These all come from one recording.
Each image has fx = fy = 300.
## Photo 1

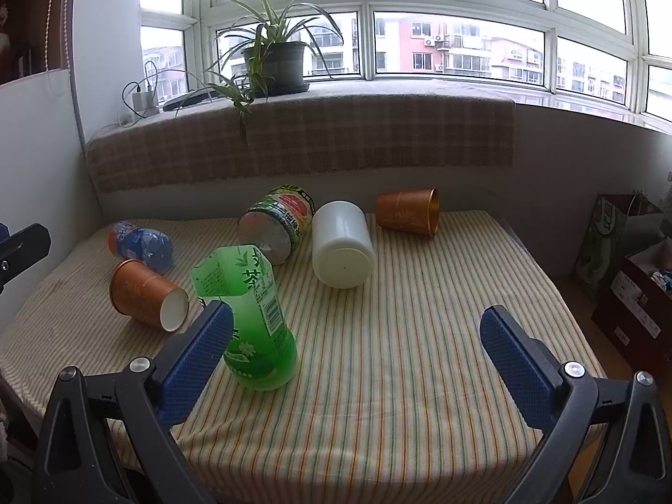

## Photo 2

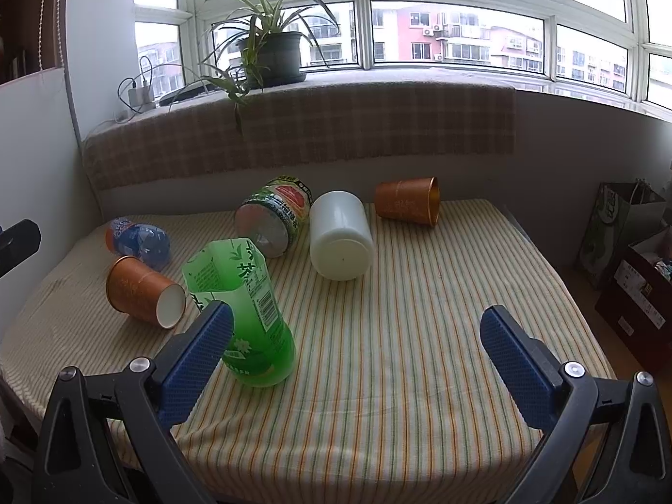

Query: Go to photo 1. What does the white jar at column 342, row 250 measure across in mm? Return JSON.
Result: {"value_mm": 67}
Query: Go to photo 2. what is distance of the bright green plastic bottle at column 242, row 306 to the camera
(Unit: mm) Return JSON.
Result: {"value_mm": 175}
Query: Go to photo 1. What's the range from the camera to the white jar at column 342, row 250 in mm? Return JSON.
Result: {"value_mm": 313}
